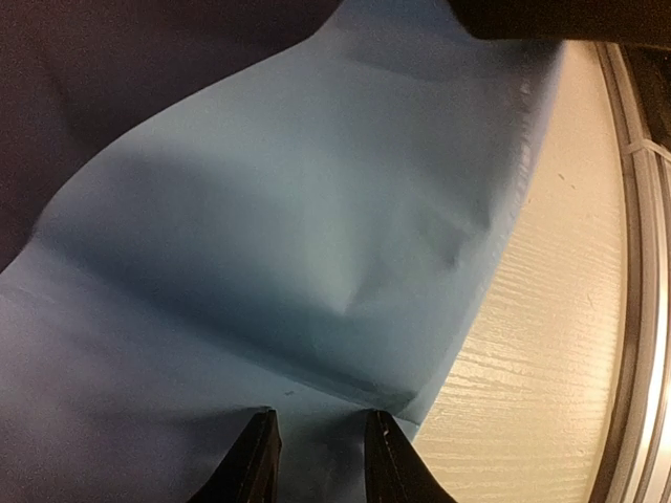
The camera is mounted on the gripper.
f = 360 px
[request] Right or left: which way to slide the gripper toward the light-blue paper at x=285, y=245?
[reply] left
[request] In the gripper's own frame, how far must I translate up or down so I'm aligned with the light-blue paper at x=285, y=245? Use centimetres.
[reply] up by 4.0 centimetres
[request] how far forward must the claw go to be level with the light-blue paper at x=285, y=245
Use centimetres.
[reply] 3.6 centimetres
